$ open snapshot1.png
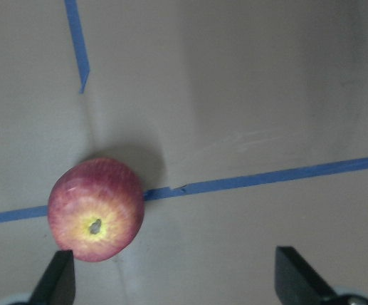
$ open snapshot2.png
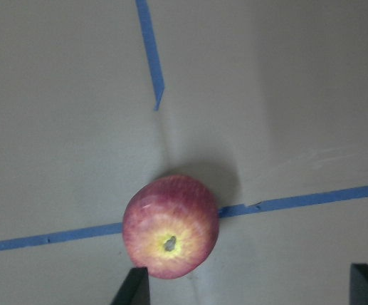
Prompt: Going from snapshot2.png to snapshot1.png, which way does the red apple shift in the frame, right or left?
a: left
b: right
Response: a

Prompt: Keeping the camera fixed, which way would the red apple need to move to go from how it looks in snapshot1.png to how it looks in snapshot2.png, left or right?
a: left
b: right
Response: b

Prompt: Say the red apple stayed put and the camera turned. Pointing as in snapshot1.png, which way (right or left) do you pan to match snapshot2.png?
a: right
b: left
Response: b

